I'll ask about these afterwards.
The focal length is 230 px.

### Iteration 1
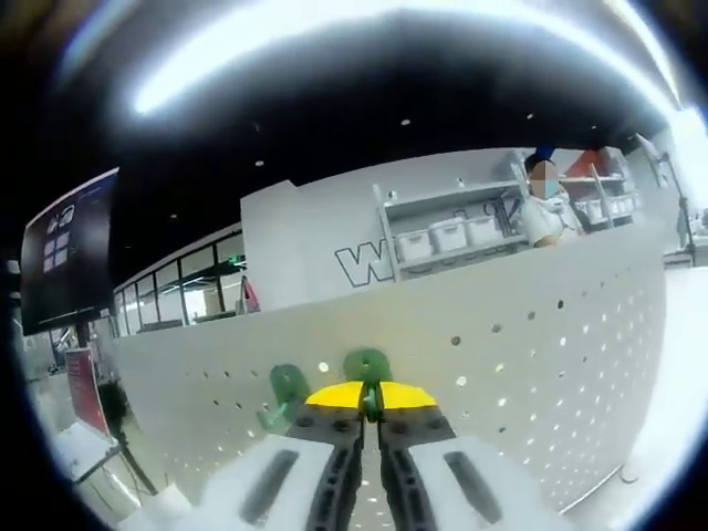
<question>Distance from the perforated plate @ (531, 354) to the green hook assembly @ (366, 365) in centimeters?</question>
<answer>10.3 cm</answer>
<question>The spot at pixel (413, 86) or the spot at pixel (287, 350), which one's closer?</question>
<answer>the spot at pixel (287, 350)</answer>
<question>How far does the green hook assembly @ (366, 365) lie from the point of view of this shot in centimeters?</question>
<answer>12.2 cm</answer>

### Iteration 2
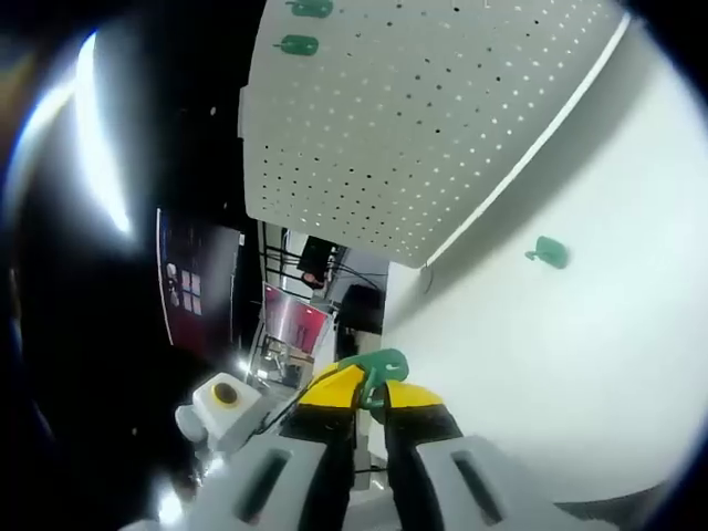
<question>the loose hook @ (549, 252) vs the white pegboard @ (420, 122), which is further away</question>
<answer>the white pegboard</answer>
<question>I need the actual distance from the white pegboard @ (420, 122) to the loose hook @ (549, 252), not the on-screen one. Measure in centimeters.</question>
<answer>20.3 cm</answer>
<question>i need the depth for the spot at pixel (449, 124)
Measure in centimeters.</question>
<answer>22.6 cm</answer>
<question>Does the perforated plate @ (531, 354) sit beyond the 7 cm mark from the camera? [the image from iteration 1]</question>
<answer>yes</answer>
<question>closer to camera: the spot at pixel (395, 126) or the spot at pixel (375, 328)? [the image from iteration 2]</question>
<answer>the spot at pixel (395, 126)</answer>

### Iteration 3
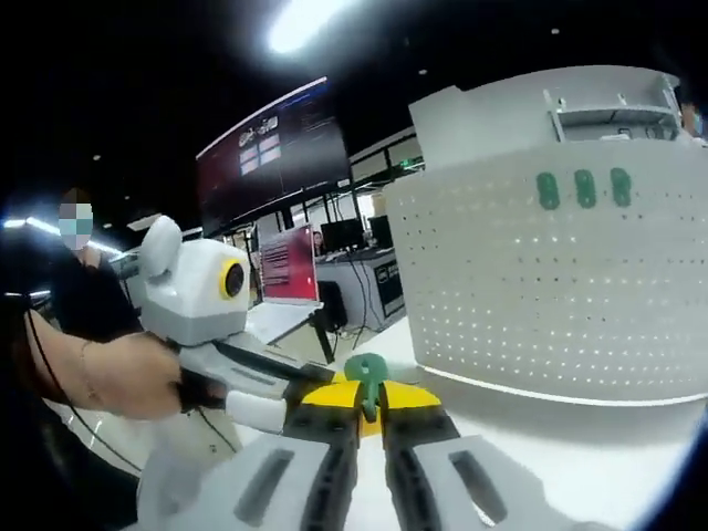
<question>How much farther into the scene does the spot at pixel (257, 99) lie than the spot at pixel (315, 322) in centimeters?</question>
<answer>107.2 cm</answer>
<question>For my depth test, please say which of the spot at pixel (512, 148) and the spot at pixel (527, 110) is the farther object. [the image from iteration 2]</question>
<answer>the spot at pixel (512, 148)</answer>
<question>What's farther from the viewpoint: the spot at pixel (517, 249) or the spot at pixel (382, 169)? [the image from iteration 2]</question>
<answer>the spot at pixel (382, 169)</answer>
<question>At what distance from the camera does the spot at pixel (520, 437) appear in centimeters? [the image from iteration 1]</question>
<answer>10.9 cm</answer>
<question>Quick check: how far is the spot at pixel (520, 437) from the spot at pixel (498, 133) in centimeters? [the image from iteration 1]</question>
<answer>338.1 cm</answer>
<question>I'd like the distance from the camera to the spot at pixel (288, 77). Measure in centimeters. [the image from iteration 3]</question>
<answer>171.9 cm</answer>
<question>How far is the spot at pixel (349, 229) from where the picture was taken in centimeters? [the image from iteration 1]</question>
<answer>265.8 cm</answer>
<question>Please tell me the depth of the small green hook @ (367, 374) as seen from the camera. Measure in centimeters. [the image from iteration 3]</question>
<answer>12.5 cm</answer>
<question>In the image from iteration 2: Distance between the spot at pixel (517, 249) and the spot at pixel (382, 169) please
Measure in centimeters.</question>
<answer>20.4 cm</answer>
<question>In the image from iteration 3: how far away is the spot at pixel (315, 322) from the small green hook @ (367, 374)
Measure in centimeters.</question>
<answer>73.6 cm</answer>
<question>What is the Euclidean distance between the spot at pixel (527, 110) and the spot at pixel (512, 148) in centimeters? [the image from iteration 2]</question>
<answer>6.1 cm</answer>
